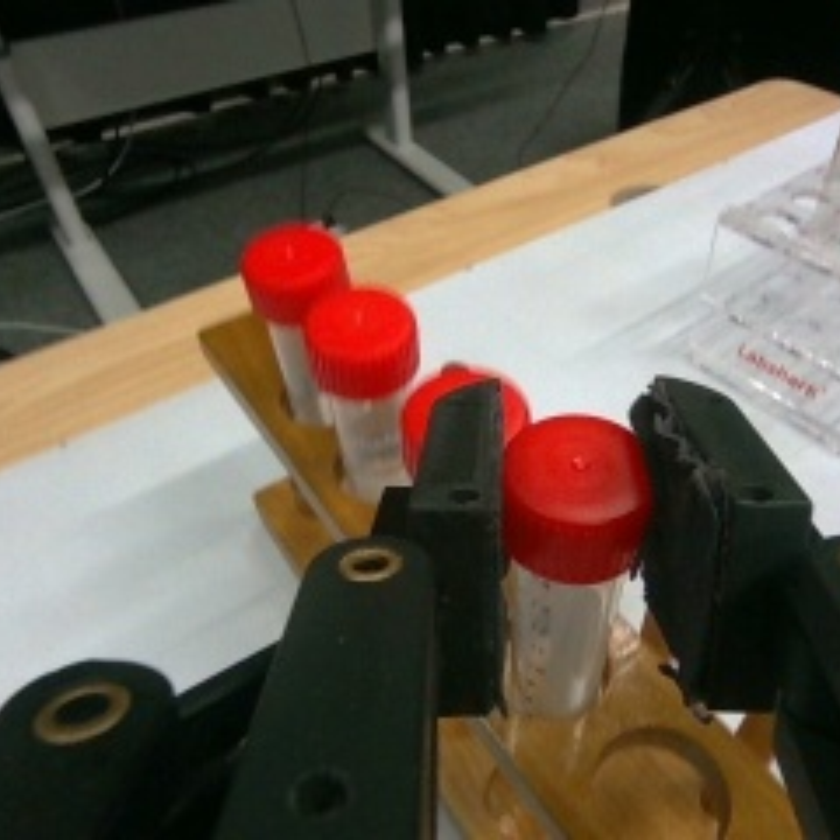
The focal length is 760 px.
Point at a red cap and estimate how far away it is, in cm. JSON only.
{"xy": [579, 498], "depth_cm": 8.4}
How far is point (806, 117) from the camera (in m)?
0.574
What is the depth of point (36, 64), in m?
1.334
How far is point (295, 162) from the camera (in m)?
1.819
